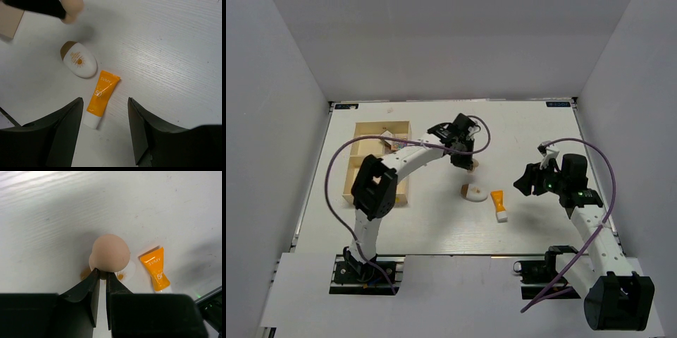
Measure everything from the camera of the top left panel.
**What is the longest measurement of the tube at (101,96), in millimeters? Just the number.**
114

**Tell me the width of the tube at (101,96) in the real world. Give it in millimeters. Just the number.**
35

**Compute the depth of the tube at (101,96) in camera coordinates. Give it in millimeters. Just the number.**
267

